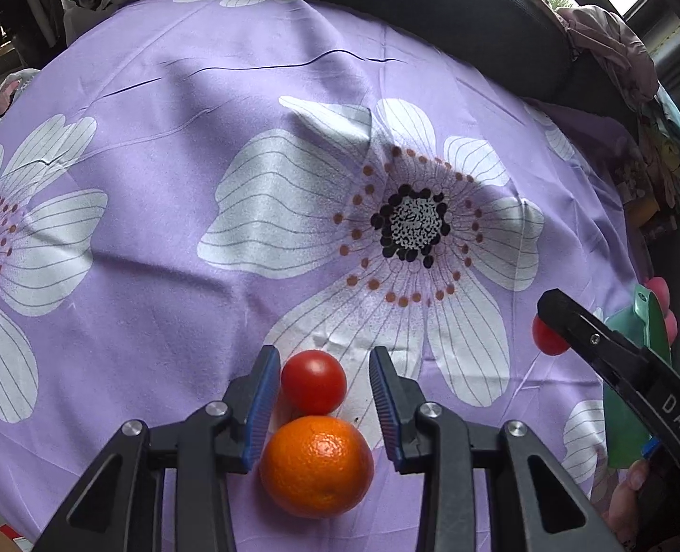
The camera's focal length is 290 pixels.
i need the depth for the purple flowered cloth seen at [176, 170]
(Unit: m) 0.138 m.
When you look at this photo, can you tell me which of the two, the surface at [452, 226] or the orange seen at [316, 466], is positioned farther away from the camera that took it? The surface at [452, 226].
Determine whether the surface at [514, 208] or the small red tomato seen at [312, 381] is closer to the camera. The small red tomato seen at [312, 381].
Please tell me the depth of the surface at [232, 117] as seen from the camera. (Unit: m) 0.142 m.
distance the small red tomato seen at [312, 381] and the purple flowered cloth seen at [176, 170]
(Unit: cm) 13.3 cm.
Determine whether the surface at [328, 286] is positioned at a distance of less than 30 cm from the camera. Yes.
